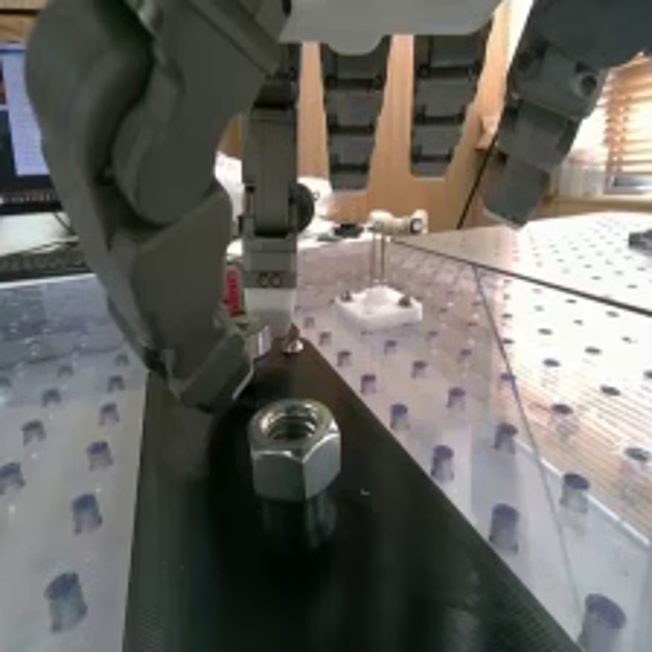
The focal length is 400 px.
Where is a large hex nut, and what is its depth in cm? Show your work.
Location: (292, 443)
Edge pixels: (251, 451), (339, 451)
Apparent size = 339 - 251 = 88 px
Real size: about 1.8 cm
Depth = focal length * real size / apparent size = 400 * 1.8 / 88 = 8.2 cm
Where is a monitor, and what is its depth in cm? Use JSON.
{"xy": [24, 184], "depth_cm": 87.1}
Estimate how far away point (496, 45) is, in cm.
304.6
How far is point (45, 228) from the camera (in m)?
1.073
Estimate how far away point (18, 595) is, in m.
0.085
